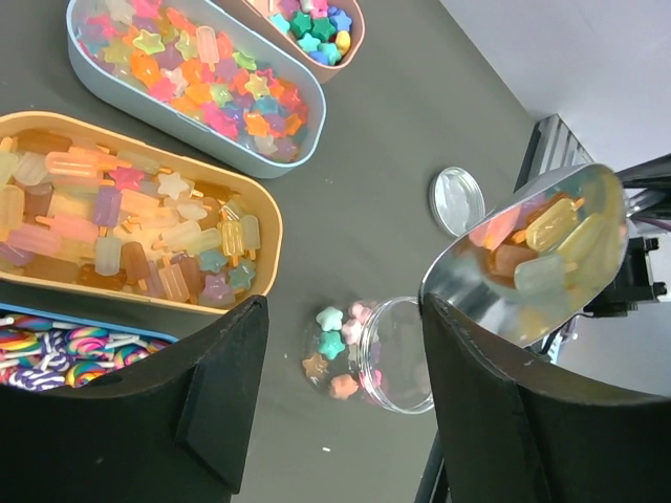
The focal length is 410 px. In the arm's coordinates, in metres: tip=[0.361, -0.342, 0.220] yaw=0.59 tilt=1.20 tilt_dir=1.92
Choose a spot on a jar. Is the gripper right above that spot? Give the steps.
Jar: at (364, 348)
Spot straight below the gripper: (208, 333)
Gap right in the image ≈ 0.087 m
Gap up in the image ≈ -0.012 m
Image right, in the arm's axes = (cos(yaw), sin(yaw)) = (cos(0.59), sin(0.59)) = (0.831, 0.556)
Image up, in the arm's axes = (-sin(yaw), cos(yaw)) = (-0.556, 0.831)
Move = gap right × image right + gap up × image up = 0.087 × (0.831, 0.556) + (-0.012) × (-0.556, 0.831) = (0.079, 0.038) m
Goal = tip + move = (0.361, -0.342) + (0.079, 0.038) = (0.440, -0.304) m
Length of the move = √(0.079² + 0.038²) = 0.088 m
Lined up (within 0.02 m)? 0.088 ≥ 0.02, so no
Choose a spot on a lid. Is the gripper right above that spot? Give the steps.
Lid: at (455, 194)
Spot straight below the gripper: (208, 333)
Gap right in the image ≈ 0.282 m
Gap up in the image ≈ 0.177 m
Image right, in the arm's axes = (cos(yaw), sin(yaw)) = (cos(0.59), sin(0.59)) = (0.831, 0.556)
Image up, in the arm's axes = (-sin(yaw), cos(yaw)) = (-0.556, 0.831)
Move = gap right × image right + gap up × image up = 0.282 × (0.831, 0.556) + 0.177 × (-0.556, 0.831) = (0.136, 0.304) m
Goal = tip + move = (0.361, -0.342) + (0.136, 0.304) = (0.497, -0.038) m
Length of the move = √(0.136² + 0.304²) = 0.333 m
Lined up (within 0.02 m)? 0.333 ≥ 0.02, so no
